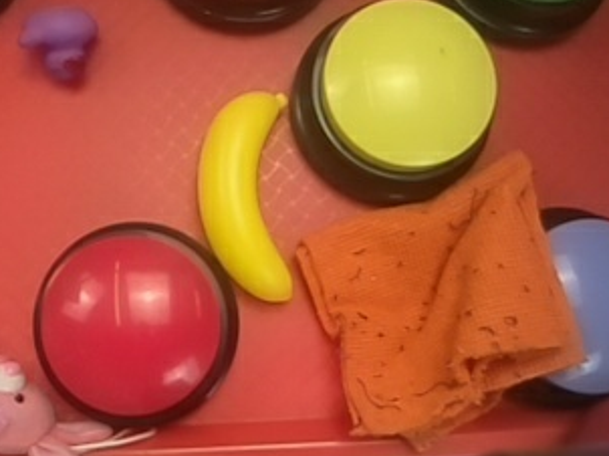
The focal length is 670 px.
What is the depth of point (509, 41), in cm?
29.6
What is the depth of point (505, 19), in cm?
28.8
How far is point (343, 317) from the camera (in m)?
0.278
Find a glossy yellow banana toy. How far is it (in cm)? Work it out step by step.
Position in the image: (240, 126)
Endpoints: (240, 96), (246, 291)
Span in pixels = √((246 - 240)² + (291 - 96)²) = 195 px
Real span ≈ 8.3 cm
Depth = focal length × real span / span in pixels = 670 × 8.3 / 195 = 28.5 cm
